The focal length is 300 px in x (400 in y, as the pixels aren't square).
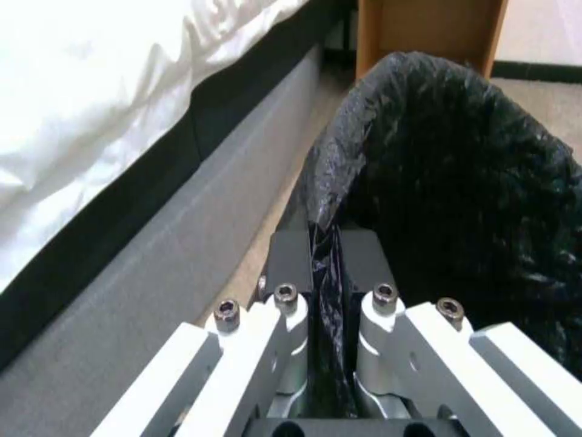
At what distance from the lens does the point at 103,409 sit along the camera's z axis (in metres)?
0.42

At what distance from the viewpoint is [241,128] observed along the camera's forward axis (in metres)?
0.60

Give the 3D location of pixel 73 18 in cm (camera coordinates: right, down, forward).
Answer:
(-19.2, -13.2, 25.5)

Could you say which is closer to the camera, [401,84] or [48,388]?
[401,84]

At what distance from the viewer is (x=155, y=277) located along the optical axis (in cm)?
44.4

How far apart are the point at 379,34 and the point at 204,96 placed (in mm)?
955

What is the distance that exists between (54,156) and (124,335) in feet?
0.75

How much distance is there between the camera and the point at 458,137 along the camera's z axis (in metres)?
0.18

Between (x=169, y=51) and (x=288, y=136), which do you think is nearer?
(x=169, y=51)

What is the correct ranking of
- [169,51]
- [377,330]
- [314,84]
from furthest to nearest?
[314,84]
[169,51]
[377,330]

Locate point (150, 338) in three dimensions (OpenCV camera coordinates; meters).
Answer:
(-0.225, 0.136, 0.461)

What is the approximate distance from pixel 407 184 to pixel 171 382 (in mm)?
160

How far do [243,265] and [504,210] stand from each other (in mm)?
504

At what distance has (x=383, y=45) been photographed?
1.23m

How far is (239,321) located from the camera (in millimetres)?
90

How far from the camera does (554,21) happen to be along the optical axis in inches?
39.05

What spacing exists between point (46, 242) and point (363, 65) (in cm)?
97.9

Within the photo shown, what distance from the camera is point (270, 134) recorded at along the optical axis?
686 mm

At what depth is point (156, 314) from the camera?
1.508 feet

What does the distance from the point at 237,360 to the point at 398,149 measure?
134mm

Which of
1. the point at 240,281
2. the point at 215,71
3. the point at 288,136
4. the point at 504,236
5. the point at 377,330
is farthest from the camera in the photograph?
the point at 288,136

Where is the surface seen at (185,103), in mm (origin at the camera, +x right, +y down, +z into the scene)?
(-148, -121, 405)
